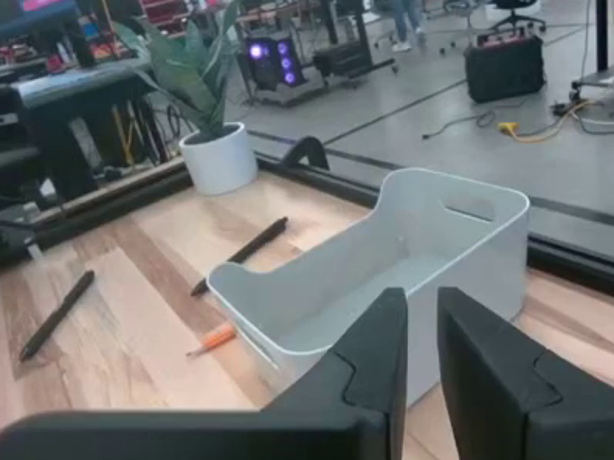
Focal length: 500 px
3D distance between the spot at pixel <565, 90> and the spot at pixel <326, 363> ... 377 cm
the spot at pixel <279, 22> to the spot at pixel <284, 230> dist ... 487 cm
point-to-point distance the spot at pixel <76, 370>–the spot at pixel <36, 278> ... 24 cm
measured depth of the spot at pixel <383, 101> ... 422 cm
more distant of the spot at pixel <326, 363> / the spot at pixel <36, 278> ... The spot at pixel <36, 278>
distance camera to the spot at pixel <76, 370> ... 44 cm
